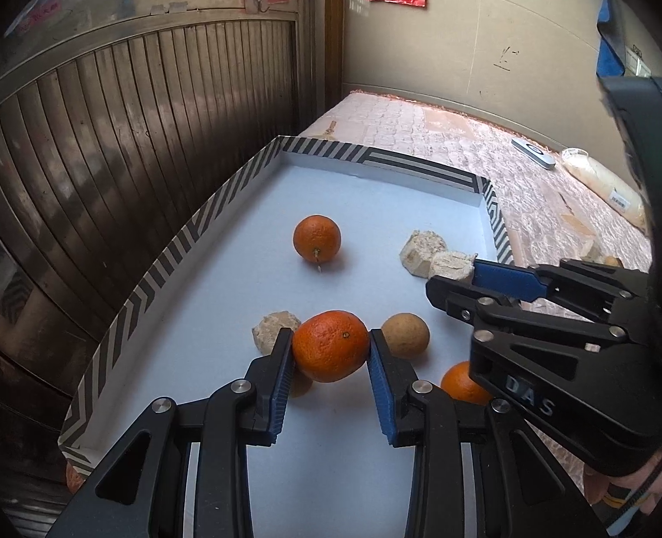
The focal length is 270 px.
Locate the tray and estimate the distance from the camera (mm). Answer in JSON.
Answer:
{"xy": [168, 259], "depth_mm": 153}

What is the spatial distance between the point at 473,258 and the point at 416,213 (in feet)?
0.297

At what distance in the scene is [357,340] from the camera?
0.103 metres

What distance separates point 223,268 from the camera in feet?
0.609

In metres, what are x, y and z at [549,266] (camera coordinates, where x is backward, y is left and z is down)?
(-0.114, -0.124, -0.002)

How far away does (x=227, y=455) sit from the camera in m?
0.049

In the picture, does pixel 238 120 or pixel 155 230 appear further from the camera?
pixel 238 120

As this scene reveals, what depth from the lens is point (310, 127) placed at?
0.367 m

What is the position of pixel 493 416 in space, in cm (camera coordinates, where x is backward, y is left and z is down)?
(-6.0, -4.8, 4.3)

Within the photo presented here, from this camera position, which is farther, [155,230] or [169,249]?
[155,230]

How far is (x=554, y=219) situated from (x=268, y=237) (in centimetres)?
34.6

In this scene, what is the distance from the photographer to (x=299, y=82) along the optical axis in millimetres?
512

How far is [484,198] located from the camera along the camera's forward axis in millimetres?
227

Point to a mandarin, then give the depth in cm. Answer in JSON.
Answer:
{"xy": [330, 346], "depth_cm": 9.8}

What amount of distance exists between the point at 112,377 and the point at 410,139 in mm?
430

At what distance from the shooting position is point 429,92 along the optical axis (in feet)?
2.038

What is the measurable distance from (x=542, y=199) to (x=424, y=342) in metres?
0.321

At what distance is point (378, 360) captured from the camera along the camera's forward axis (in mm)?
95

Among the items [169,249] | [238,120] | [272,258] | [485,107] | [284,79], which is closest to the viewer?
[169,249]
